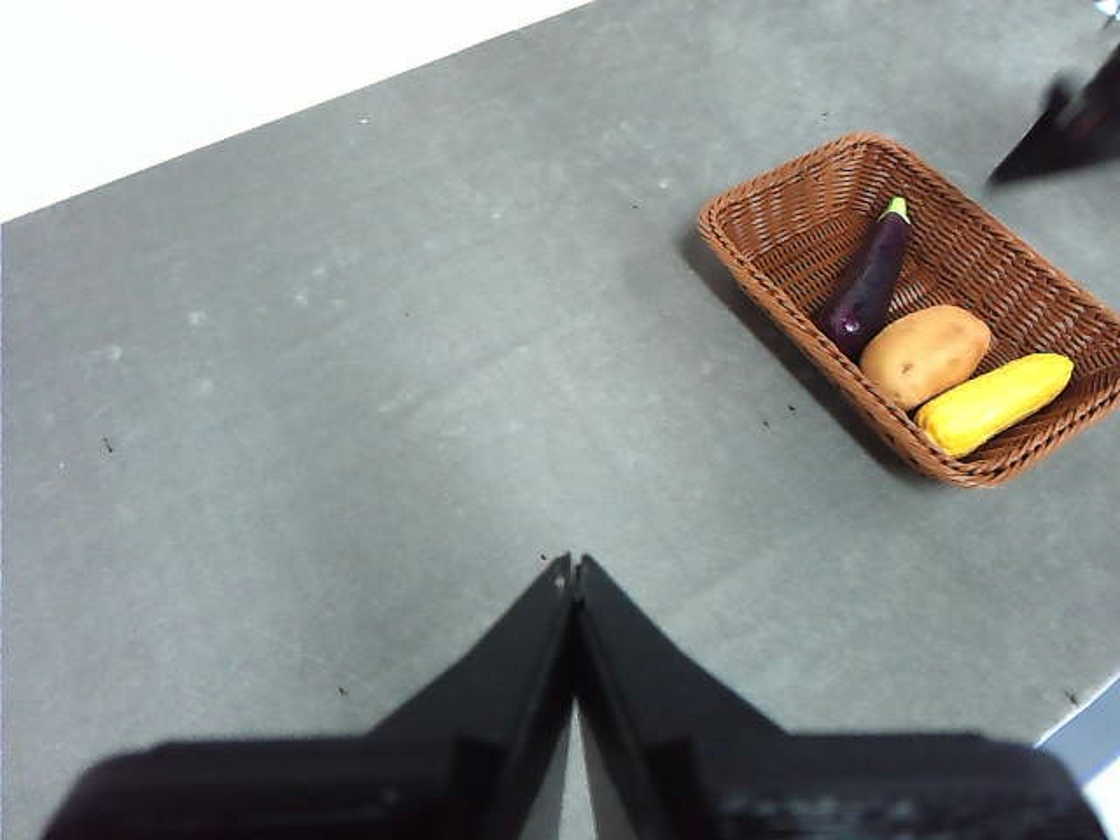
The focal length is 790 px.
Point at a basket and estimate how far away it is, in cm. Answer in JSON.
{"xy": [779, 217], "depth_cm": 66.0}
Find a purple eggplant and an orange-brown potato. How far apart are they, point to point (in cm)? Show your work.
Purple eggplant: at (867, 282), depth ≈ 59.9 cm
Orange-brown potato: at (923, 356), depth ≈ 54.5 cm
Gap in the image plane ≈ 6.2 cm
Depth gap = 59.9 − 54.5 = 5.4 cm
Distance = √(gap in the image plane² + depth gap²) = √(6.2² + 5.4²) = 8.2 cm
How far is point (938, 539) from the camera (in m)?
0.535
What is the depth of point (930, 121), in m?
0.772
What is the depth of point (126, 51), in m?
0.660
